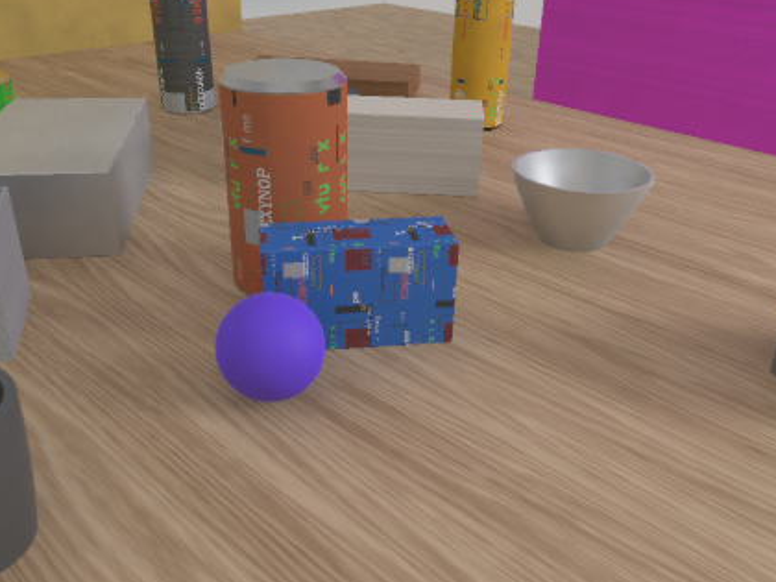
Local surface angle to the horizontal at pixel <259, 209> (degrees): 90
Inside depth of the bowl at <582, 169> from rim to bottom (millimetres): 45
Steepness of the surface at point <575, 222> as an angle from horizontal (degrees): 64
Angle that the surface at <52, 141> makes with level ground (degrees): 0
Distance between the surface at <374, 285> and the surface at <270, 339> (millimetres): 75
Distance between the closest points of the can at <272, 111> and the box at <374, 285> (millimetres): 11
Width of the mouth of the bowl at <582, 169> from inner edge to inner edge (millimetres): 85
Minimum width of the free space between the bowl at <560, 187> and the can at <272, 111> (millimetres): 118
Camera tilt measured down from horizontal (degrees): 27
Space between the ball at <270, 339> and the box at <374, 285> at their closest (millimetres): 10
